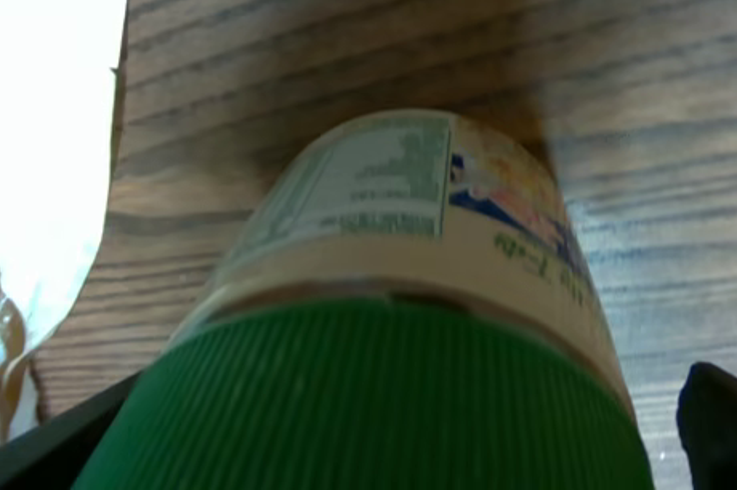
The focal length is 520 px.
### lateral/vertical alignment correction for the green-lidded jar near (x=388, y=359)
(in cm)
left 0 centimetres and up 3 centimetres

### how far is the hand from the green lid at the finger tips
(in cm)
5 centimetres

